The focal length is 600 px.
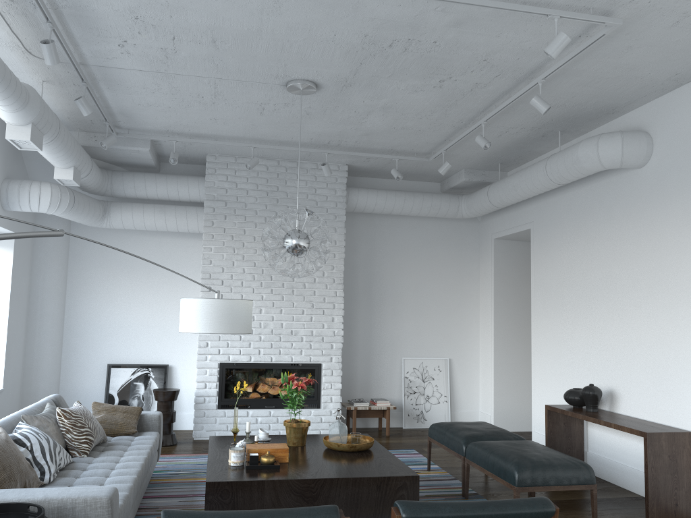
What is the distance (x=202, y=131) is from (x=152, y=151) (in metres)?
0.80

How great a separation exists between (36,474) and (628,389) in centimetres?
447

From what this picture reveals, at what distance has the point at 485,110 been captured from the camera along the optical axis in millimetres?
5264

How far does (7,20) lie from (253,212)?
3.42m

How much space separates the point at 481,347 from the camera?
7.94 m

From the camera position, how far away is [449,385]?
7.78m

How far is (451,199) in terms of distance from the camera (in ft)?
24.9

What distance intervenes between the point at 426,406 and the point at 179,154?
435cm

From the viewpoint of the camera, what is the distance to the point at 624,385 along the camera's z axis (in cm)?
513

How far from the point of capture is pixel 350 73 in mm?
4553

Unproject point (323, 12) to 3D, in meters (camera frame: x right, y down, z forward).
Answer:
(-0.13, -1.50, 3.65)

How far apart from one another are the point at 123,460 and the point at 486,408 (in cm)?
501

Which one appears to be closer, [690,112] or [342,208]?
[690,112]

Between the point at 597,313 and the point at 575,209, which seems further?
the point at 575,209

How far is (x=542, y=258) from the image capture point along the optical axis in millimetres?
6521

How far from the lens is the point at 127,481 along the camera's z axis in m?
3.47

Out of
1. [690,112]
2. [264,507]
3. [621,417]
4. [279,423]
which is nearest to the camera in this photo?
[264,507]

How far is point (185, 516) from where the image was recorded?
203 centimetres

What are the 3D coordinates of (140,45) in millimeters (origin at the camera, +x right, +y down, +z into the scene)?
(-1424, -1485, 4160)

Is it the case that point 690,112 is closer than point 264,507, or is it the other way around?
point 264,507

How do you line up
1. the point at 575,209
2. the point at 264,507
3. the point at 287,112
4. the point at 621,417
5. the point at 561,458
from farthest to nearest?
the point at 575,209, the point at 287,112, the point at 621,417, the point at 561,458, the point at 264,507

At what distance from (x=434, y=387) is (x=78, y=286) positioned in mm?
4554

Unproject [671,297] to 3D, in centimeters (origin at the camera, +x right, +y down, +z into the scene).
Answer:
(253, 30, 464)
